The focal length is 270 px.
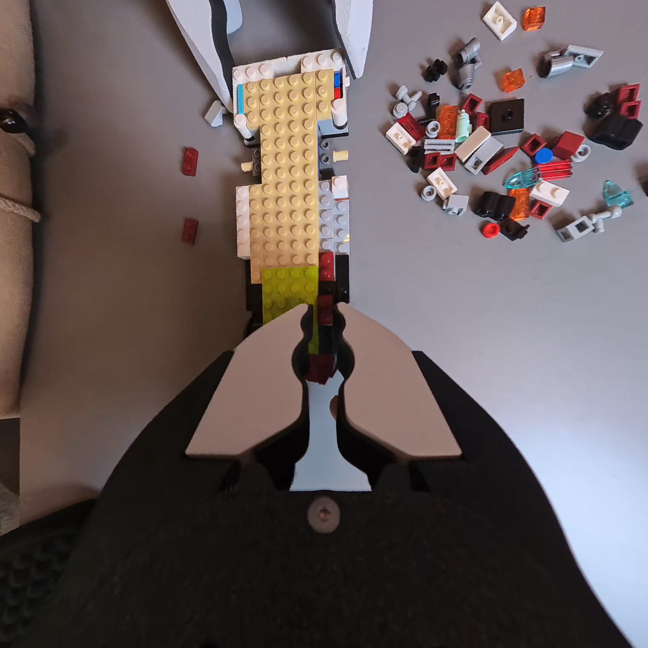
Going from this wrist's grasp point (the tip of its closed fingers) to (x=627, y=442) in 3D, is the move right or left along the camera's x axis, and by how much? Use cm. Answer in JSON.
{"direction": "right", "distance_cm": 16.2}

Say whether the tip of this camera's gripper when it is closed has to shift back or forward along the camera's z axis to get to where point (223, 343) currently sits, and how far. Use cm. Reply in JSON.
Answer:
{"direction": "forward", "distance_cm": 4.1}

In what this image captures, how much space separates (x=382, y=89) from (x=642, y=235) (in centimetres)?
16.0

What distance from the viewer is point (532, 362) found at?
0.152m

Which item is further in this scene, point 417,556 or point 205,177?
point 205,177

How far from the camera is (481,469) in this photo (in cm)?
6.0

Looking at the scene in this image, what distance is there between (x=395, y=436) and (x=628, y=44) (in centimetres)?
22.8

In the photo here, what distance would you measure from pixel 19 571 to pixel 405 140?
0.392 meters

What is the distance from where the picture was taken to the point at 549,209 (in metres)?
0.142

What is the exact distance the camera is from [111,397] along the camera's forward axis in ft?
0.663

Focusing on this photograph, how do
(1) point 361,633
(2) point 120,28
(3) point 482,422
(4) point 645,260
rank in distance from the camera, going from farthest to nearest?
(2) point 120,28 → (4) point 645,260 → (3) point 482,422 → (1) point 361,633

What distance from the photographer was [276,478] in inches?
7.03

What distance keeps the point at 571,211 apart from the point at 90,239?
30.7cm

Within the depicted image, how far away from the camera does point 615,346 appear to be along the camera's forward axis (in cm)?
14.4

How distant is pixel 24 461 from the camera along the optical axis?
0.719ft

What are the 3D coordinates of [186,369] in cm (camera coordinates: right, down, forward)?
(-9.6, 3.2, 19.0)

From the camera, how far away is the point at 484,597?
0.133ft

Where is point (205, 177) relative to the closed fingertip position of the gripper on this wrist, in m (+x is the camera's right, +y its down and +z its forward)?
(-0.079, -0.090, 0.037)

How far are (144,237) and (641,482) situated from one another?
1.090ft

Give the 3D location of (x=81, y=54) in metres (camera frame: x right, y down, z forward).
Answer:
(-0.172, -0.191, 0.193)

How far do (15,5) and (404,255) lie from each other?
0.299 m

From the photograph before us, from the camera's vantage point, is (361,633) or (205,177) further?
(205,177)

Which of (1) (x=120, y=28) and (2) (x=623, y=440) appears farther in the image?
(1) (x=120, y=28)

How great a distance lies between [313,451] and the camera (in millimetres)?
177

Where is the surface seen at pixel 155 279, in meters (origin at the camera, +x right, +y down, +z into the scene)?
(-0.119, -0.031, 0.191)

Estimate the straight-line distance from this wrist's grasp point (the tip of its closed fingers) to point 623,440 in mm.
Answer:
175

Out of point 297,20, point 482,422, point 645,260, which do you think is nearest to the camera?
point 482,422
